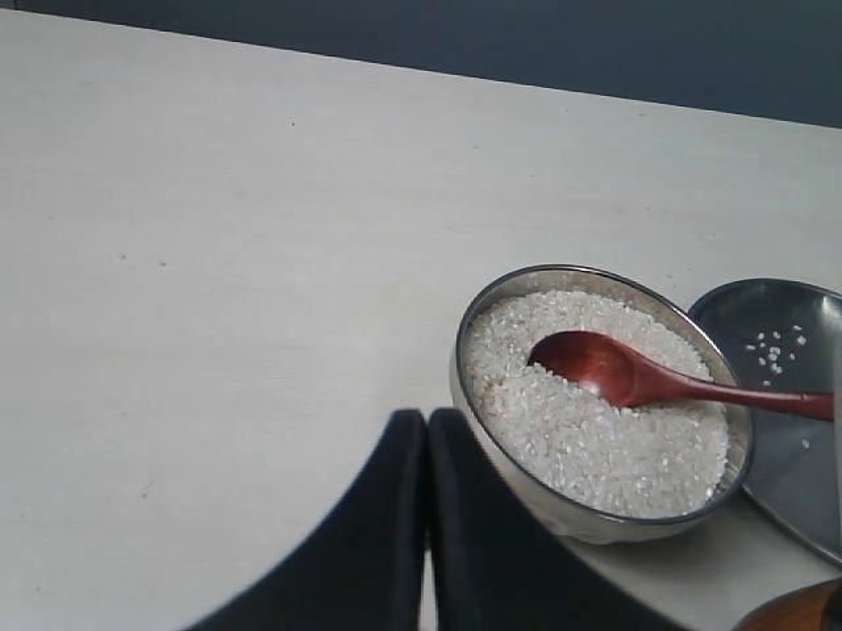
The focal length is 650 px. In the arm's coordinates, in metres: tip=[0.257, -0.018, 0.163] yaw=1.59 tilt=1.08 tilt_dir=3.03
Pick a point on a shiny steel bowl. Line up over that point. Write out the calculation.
Shiny steel bowl: pixel (569, 518)
Going straight down, the gripper lands: below the picture
Offset right in the picture: about 0.084 m
Offset up in the picture: about 0.039 m
Picture right, in the arm's axes = (cos(yaw), sin(yaw)) = (cos(1.59), sin(1.59)) = (-0.019, 1.000)
Picture up, in the arm's axes = (-sin(yaw), cos(yaw)) = (-1.000, -0.019)
Move = offset right * picture right + offset up * picture up = 0.084 * (-0.019, 1.000) + 0.039 * (-1.000, -0.019) = (-0.041, 0.083) m
Goal = tip + move = (0.257, -0.018) + (-0.041, 0.083) = (0.216, 0.065) m
Length of the move = sqrt((-0.041)^2 + 0.083^2) = 0.093 m
Lined up already (within 0.02 m)? 0.093 >= 0.02, so no
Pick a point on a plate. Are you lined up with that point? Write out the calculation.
Plate: pixel (755, 316)
Going straight down, the gripper lands: below the picture
Offset right in the picture: about 0.254 m
Offset up in the picture: about 0.199 m
Picture right, in the arm's axes = (cos(yaw), sin(yaw)) = (cos(1.59), sin(1.59)) = (-0.019, 1.000)
Picture up, in the arm's axes = (-sin(yaw), cos(yaw)) = (-1.000, -0.019)
Move = offset right * picture right + offset up * picture up = 0.254 * (-0.019, 1.000) + 0.199 * (-1.000, -0.019) = (-0.204, 0.250) m
Goal = tip + move = (0.257, -0.018) + (-0.204, 0.250) = (0.053, 0.232) m
Length of the move = sqrt((-0.204)^2 + 0.250^2) = 0.323 m
Lined up (within 0.02 m)? 0.323 >= 0.02, so no
